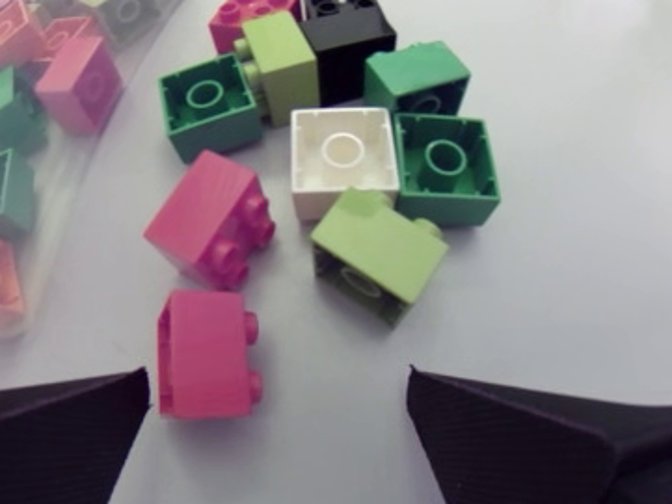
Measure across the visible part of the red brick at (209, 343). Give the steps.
Actual span ≈ 3.0 cm
Opposite edges: (209, 291), (209, 417)
Span in the image = 417 − 291 = 126 px
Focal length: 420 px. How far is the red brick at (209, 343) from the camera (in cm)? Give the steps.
Distance from the camera = focal length × actual span / span in the image = 420 × 3.0 / 126 = 10.0 cm
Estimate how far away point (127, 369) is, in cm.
13.4
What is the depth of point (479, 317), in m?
0.12
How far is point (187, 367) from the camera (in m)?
0.10
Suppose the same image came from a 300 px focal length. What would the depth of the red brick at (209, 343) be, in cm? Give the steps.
Distance from the camera = focal length × actual span / span in the image = 300 × 3.0 / 126 = 7.1 cm
